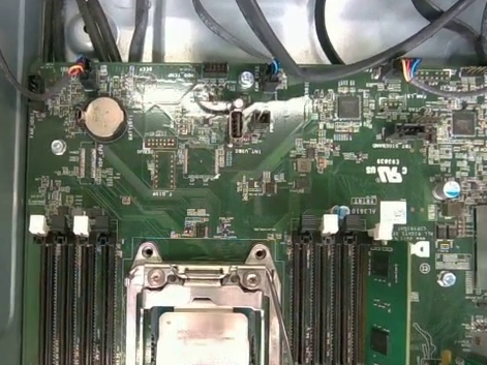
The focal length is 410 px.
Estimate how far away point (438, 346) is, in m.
0.201
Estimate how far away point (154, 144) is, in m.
0.207
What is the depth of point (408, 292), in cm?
16.8
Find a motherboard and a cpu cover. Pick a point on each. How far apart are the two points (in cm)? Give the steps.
Motherboard: at (201, 181), depth ≈ 20.6 cm
Cpu cover: at (137, 335), depth ≈ 20.2 cm
Difference in the image plane ≈ 8.3 cm
Depth difference = 20.6 - 20.2 = 0.4 cm
Distance = sqrt(difference in the image plane^2 + depth difference^2) = sqrt(8.3^2 + 0.4^2) = 8.3 cm
